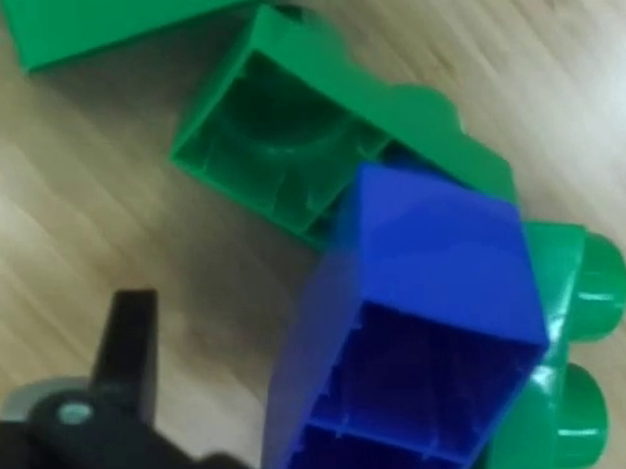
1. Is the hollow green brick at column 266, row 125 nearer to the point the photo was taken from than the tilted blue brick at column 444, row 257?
No.
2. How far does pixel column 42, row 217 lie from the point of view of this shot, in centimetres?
Estimated at 19.7 cm.
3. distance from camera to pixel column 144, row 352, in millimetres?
Approximately 132 mm.
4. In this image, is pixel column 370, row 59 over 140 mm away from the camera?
Yes.
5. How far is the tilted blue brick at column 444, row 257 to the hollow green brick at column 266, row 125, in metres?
0.054 m
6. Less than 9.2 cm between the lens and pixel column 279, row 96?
No.
